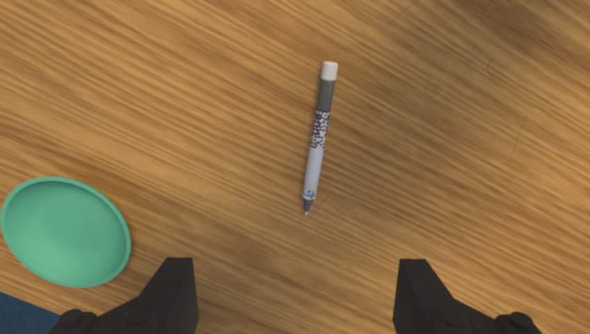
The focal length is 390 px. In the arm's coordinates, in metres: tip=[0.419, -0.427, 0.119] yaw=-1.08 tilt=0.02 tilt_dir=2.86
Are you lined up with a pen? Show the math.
Pen: pixel (319, 132)
Going straight down, the gripper lands at: (300, 139)
Error right in the image: about 0.012 m
Error up in the image: about 0.008 m
Image right, in the arm's axes = (cos(yaw), sin(yaw)) = (cos(-1.08), sin(-1.08)) = (0.471, -0.882)
Image up, in the arm's axes = (-sin(yaw), cos(yaw)) = (0.882, 0.471)
Move = error right * image right + error up * image up = 0.012 * (0.471, -0.882) + 0.008 * (0.882, 0.471) = (0.013, -0.007) m
Target = tip + move = (0.419, -0.427) + (0.013, -0.007) = (0.432, -0.434) m
Length of the move = sqrt(0.013^2 + (-0.007)^2) = 0.015 m
Lined up (within 0.02 m)? 0.015 < 0.02, so yes
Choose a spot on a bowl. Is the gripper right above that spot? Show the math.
Bowl: pixel (65, 232)
Going straight down, the gripper lands at: (300, 139)
Error right in the image: about -0.170 m
Error up in the image: about -0.070 m
Image right, in the arm's axes = (cos(yaw), sin(yaw)) = (cos(-1.08), sin(-1.08)) = (0.471, -0.882)
Image up, in the arm's axes = (-sin(yaw), cos(yaw)) = (0.882, 0.471)
Move = error right * image right + error up * image up = -0.170 * (0.471, -0.882) + (-0.070) * (0.882, 0.471) = (-0.142, 0.117) m
Target = tip + move = (0.419, -0.427) + (-0.142, 0.117) = (0.277, -0.310) m
Length of the move = sqrt((-0.142)^2 + 0.117^2) = 0.184 m
Lined up (within 0.02 m)? 0.184 >= 0.02, so no
